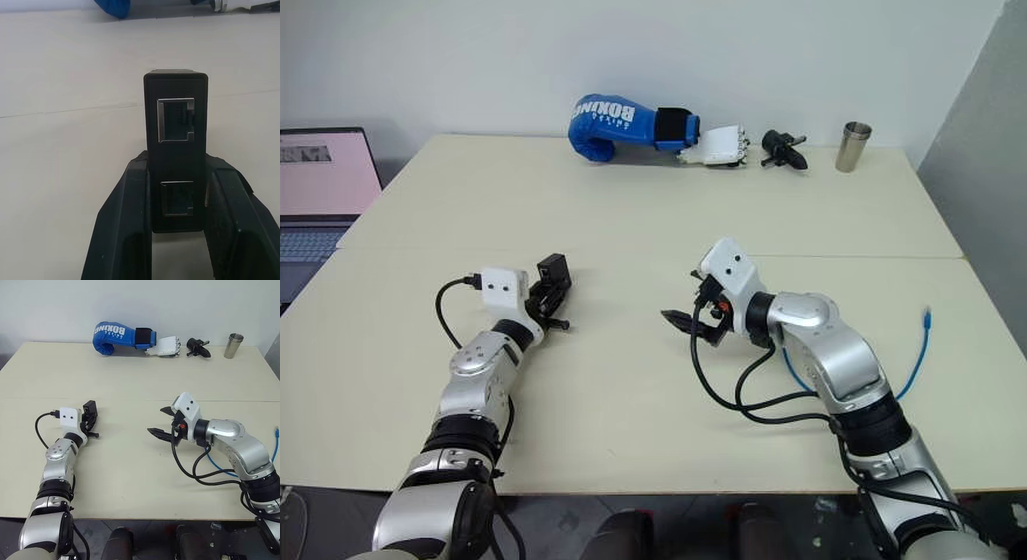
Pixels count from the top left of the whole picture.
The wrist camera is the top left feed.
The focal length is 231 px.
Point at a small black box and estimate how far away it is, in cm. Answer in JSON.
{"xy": [175, 152], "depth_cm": 7.9}
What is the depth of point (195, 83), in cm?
7.6
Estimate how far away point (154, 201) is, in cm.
8.2
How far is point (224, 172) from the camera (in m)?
0.074
